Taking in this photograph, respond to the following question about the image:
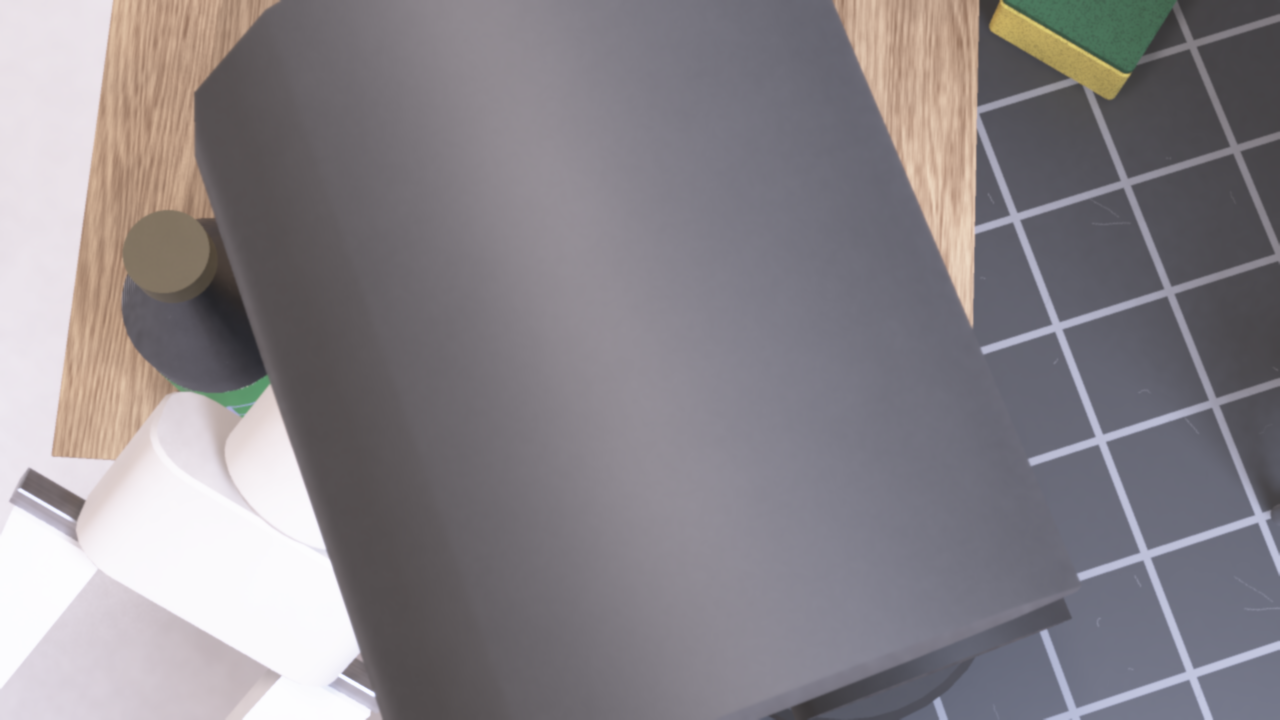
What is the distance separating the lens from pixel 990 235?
86.0 cm

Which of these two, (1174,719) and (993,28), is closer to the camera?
(1174,719)

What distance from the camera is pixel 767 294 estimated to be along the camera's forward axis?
24.4 centimetres

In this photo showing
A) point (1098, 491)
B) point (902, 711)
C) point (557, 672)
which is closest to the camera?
point (557, 672)

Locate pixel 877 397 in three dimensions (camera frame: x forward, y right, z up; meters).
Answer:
(0.245, 0.031, -0.005)

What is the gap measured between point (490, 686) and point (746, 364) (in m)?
0.053

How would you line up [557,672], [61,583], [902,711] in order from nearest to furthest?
[557,672], [61,583], [902,711]

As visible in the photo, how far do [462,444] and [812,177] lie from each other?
6.0cm

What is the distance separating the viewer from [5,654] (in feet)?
1.826

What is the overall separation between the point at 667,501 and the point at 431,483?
0.033 meters

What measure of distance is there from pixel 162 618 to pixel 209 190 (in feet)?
4.477

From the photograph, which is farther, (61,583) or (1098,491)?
(1098,491)

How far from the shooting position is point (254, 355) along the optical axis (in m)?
0.695

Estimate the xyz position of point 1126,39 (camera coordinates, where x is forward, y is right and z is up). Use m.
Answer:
(0.842, 0.220, 0.145)

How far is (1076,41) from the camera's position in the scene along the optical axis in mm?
843

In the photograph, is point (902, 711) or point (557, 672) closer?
point (557, 672)

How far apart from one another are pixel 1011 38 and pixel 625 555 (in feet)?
2.262

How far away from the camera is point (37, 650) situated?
5.199 ft

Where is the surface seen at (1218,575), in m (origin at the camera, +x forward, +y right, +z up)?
(0.824, 0.256, -0.095)

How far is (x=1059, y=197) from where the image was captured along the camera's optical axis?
0.865 m

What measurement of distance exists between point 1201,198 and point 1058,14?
0.110 meters

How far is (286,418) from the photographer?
0.931ft

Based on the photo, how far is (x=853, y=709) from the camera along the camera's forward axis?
0.774 m
